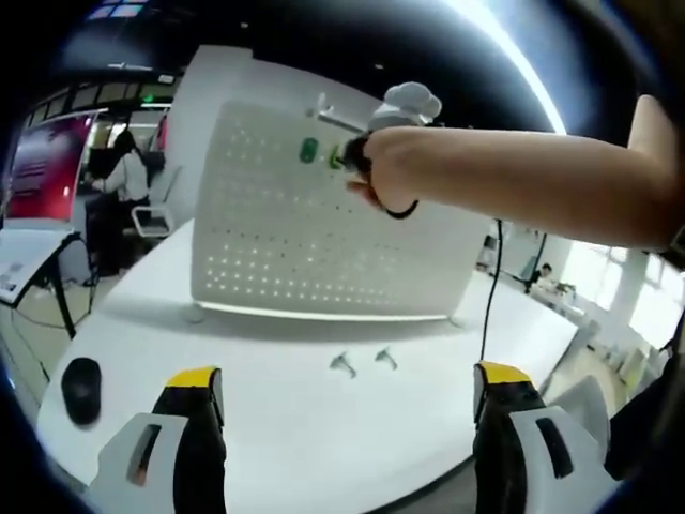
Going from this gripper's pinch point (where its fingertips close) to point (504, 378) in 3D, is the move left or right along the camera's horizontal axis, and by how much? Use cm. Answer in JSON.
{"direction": "right", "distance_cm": 7.6}

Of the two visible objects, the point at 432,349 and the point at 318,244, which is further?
the point at 432,349

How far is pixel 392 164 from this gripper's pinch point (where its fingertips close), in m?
0.159

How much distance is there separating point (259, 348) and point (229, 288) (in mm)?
128

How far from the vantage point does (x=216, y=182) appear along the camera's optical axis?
12.18 inches

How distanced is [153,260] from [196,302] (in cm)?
24.9

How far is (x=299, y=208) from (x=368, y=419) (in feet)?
1.135

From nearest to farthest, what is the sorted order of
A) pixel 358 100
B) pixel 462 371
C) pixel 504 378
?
1. pixel 504 378
2. pixel 462 371
3. pixel 358 100

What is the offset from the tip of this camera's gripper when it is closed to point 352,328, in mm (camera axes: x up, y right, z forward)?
(-91, 17, 352)

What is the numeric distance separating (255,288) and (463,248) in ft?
1.744

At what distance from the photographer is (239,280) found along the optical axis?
0.382 meters

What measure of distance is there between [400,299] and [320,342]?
0.785 feet

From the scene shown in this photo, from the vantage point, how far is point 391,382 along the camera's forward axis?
1.102 feet

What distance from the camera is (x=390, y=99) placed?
0.678 feet

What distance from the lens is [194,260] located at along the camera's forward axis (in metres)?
0.338

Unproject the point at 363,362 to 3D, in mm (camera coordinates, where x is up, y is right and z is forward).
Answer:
(-176, 31, 374)

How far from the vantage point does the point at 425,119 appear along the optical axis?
20.1cm

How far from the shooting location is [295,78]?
2.134 metres

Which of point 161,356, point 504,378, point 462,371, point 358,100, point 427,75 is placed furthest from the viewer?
point 358,100

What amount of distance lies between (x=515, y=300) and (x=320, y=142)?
1.513 metres

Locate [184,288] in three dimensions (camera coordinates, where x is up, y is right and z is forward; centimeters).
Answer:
(-5.7, -34.7, 40.0)

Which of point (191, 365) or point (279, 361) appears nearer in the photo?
point (191, 365)

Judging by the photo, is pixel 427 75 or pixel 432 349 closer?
pixel 432 349

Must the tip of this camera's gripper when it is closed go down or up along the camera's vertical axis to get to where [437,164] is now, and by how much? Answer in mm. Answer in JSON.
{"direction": "up", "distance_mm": 129}

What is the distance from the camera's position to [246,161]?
0.316 m

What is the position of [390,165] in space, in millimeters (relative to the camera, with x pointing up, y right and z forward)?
(87, 40, 191)

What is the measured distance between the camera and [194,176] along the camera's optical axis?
2.001 meters
